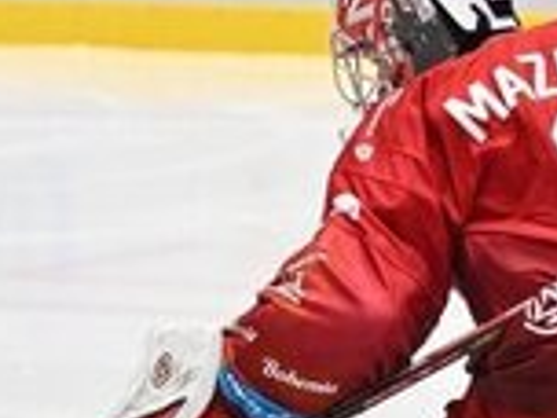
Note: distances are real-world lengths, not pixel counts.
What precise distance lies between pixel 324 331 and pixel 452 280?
0.40 meters

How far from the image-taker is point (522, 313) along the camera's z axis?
7.48 meters

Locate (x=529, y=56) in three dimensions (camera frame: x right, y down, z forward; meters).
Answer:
(0.23, -0.14, 7.73)

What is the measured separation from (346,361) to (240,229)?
27.7 feet

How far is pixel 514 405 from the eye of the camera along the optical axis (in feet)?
24.9

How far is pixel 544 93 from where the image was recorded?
764 cm

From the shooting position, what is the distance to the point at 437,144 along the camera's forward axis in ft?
25.0

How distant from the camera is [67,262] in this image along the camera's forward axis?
14925 mm

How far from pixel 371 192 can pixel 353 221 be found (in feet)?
0.22

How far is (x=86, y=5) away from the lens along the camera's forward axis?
21.3 metres

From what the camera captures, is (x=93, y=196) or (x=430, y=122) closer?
(x=430, y=122)

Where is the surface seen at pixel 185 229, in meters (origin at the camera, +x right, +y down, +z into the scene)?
(-0.17, 0.04, 15.71)

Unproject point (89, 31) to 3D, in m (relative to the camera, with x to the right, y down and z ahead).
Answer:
(-0.47, -0.44, 21.25)

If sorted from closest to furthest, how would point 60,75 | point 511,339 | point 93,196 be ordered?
point 511,339 → point 93,196 → point 60,75

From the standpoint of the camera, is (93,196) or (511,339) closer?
(511,339)

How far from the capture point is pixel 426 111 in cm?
766

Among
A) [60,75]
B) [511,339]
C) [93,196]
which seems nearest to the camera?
[511,339]

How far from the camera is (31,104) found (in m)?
19.2

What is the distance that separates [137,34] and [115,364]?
27.3ft

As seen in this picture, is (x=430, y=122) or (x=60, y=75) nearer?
(x=430, y=122)

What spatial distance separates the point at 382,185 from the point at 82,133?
10.8 metres

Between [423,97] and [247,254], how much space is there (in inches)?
294

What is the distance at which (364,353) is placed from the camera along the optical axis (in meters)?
7.33
